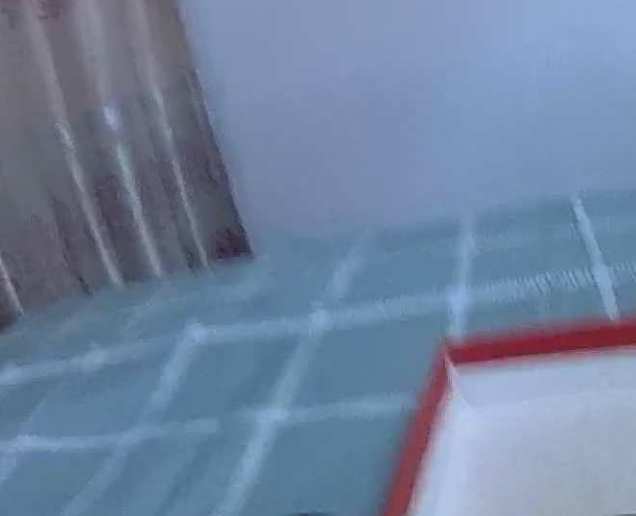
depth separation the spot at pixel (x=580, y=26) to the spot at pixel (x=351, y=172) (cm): 26.8
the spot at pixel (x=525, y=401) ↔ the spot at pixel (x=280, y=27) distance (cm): 101.4
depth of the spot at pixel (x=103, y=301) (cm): 65.8
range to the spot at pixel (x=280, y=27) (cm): 118.7
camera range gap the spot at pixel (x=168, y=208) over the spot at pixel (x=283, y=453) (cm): 99.4
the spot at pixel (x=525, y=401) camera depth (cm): 29.6
